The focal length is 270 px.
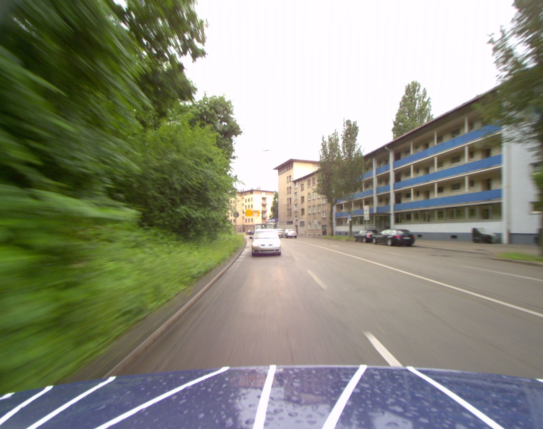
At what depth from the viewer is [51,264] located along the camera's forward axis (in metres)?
2.59

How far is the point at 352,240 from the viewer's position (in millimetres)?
32353

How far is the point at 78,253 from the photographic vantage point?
6.60 metres

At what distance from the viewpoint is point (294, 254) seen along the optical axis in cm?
1668

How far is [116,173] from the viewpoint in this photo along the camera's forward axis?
18.9ft

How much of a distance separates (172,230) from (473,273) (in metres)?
13.9

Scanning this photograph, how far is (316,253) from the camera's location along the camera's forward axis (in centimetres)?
1688

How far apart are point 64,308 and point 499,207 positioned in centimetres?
2836

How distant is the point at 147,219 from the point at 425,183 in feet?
95.7

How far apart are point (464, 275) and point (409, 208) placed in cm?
2395

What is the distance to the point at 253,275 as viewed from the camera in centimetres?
956

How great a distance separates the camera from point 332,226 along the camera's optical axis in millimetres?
40700

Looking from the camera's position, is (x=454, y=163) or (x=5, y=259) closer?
(x=5, y=259)

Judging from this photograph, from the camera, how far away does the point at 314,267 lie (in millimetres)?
11046

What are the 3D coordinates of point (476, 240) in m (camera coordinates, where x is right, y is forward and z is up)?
(16.51, 21.32, -2.17)

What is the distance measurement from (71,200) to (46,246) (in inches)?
143

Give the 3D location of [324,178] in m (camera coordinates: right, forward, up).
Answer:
(8.22, 41.82, 5.53)

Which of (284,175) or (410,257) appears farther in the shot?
(284,175)

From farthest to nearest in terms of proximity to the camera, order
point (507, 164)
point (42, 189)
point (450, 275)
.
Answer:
point (507, 164) → point (450, 275) → point (42, 189)

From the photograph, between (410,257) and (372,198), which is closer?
(410,257)

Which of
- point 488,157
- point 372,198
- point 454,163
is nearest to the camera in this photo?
point 488,157

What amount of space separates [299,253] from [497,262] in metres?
9.91

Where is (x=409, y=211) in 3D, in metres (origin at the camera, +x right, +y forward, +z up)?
(15.87, 30.81, 0.29)
